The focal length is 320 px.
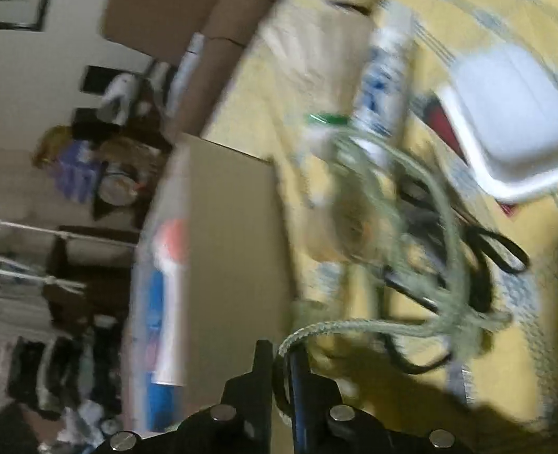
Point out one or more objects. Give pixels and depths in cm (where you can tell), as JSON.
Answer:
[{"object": "tube", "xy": [381, 85], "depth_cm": 14.6}, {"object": "white case", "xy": [514, 122], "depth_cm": 9.0}, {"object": "rope", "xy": [336, 327]}, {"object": "black cord", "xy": [488, 253]}, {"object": "box wall", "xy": [231, 258], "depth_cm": 18.0}]

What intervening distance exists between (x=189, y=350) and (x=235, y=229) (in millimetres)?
82

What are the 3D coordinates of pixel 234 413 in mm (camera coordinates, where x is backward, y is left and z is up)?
(-75, 12, -49)

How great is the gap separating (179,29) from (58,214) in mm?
1238

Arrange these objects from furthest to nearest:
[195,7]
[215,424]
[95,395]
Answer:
1. [195,7]
2. [95,395]
3. [215,424]

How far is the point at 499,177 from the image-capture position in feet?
0.306

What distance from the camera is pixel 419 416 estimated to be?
0.329ft

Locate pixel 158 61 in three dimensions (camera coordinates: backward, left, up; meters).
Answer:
(-1.347, 0.575, 0.822)

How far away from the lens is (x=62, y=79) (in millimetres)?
1375

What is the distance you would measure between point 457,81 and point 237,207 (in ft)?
0.484

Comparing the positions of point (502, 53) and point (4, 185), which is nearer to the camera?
point (502, 53)

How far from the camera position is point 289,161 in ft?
0.752

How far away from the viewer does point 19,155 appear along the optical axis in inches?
61.89

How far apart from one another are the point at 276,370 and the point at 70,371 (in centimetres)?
108.7

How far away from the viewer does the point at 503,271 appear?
3.43 inches

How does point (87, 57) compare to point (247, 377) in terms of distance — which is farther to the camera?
point (87, 57)

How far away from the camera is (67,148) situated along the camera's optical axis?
60.16 inches

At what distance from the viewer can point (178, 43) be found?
4.149 feet
